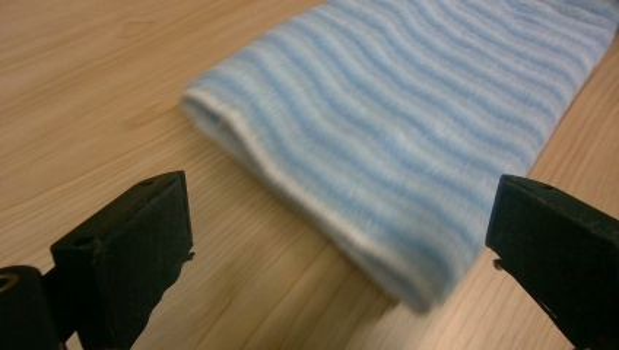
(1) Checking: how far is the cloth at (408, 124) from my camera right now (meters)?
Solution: 0.168
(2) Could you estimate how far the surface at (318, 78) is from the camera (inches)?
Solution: 6.6
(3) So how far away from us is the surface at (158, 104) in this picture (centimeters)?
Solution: 15.9
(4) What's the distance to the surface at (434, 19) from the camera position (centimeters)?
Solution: 21.2
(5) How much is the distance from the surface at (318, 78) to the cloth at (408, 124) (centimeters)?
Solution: 5.3
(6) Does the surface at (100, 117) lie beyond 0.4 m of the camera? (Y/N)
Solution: N
